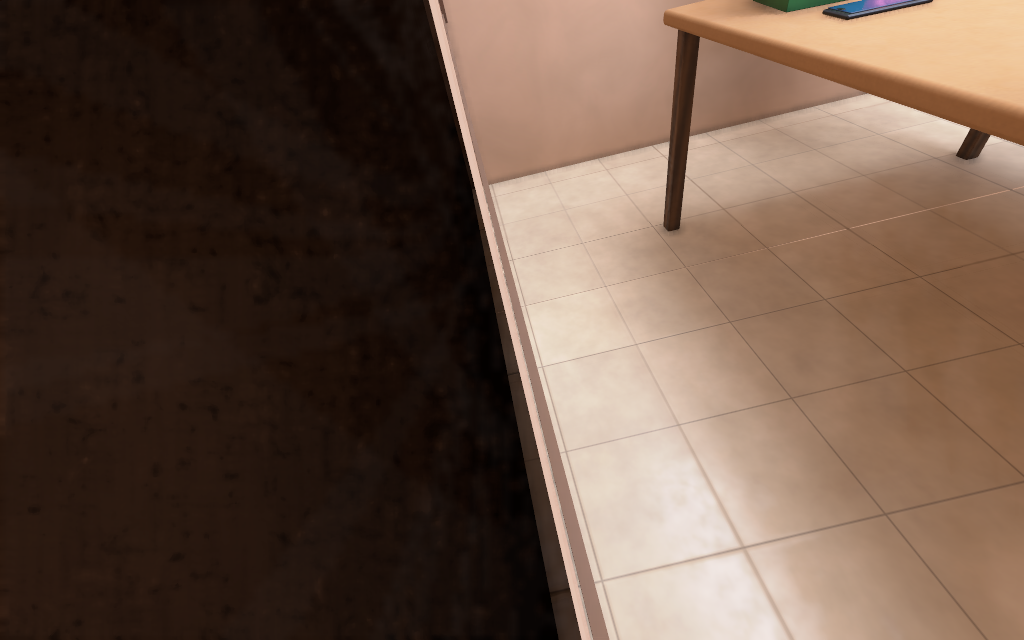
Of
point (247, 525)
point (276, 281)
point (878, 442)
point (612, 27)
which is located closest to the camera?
point (247, 525)

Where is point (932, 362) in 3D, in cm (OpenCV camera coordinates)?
(108.8, 11.0, 109.4)

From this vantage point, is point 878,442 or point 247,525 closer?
point 247,525

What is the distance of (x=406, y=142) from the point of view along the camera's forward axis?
0.400m

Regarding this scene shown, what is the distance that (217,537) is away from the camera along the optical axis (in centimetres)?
7.5

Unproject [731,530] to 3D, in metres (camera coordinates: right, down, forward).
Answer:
(0.466, 0.447, 0.898)

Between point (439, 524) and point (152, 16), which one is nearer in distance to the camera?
point (152, 16)

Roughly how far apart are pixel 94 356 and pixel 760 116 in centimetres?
286.2

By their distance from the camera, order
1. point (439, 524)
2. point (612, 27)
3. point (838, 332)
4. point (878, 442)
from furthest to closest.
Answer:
point (612, 27), point (838, 332), point (878, 442), point (439, 524)

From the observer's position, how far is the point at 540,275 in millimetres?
1650

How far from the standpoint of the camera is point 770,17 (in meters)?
0.997

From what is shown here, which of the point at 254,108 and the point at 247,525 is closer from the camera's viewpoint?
the point at 247,525

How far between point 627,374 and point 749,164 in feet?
4.565

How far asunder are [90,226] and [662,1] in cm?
240.3

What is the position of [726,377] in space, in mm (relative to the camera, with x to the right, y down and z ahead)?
(594, 159, 1170)

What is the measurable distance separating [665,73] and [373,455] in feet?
7.988

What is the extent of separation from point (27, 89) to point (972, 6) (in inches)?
52.15

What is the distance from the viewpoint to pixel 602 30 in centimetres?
191.4

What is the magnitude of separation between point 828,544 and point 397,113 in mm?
1083

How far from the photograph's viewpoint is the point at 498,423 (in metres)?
0.643

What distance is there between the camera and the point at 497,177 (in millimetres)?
2292

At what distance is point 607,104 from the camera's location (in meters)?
2.129

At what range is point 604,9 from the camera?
73.32 inches
